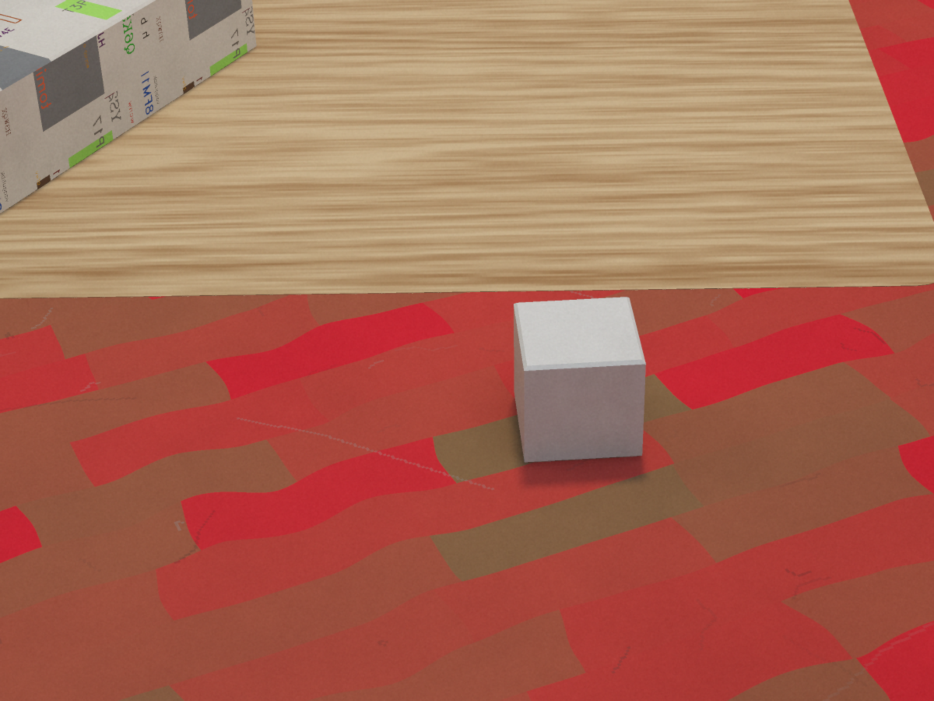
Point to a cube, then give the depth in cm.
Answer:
(578, 379), 43.5 cm

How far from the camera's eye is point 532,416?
0.44 meters

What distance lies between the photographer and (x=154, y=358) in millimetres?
488

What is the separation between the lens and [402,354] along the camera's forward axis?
487 mm

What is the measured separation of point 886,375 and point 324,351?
143mm

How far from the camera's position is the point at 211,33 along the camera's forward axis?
0.61 metres

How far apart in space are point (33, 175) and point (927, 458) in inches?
10.73

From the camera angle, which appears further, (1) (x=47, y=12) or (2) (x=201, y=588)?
(1) (x=47, y=12)

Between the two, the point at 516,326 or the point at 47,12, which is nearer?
the point at 516,326

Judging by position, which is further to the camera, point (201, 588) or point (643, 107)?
point (643, 107)

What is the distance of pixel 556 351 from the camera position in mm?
437

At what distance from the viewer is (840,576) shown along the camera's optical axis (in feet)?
1.35

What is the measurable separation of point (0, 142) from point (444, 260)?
0.13m

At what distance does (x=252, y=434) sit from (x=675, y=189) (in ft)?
0.53

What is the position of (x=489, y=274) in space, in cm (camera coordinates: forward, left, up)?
(51.8, -0.6, 2.1)

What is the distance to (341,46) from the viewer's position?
63.9 centimetres

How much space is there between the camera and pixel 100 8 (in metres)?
0.58

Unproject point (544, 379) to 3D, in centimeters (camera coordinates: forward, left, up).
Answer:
(43.4, -1.8, -0.7)
